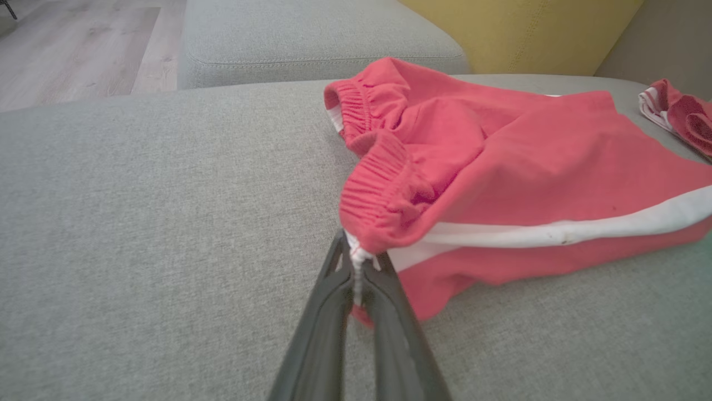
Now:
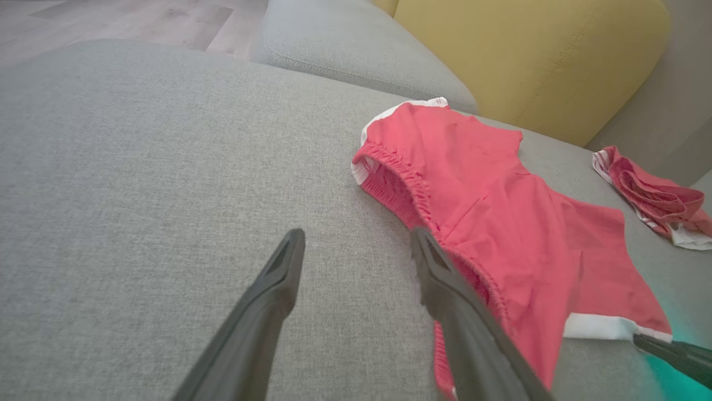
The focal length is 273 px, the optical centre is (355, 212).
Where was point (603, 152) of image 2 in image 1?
[651, 91]
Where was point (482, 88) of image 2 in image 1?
[465, 30]
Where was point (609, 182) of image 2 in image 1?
[669, 130]
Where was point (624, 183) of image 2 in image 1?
[693, 131]
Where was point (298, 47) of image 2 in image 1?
[228, 44]
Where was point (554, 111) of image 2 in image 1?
[560, 39]
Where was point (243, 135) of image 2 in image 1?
[141, 273]
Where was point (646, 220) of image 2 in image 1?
out of view
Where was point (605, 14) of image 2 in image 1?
out of view
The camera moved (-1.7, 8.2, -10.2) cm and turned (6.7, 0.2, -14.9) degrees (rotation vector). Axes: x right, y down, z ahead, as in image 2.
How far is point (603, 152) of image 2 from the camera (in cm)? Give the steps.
In image 1: (651, 91)
Lens distortion: too large to triangulate
Depth by eye ≈ 42.2 cm
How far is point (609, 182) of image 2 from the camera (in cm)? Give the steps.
In image 1: (669, 130)
Lens distortion: too large to triangulate
Depth by eye ≈ 40.2 cm
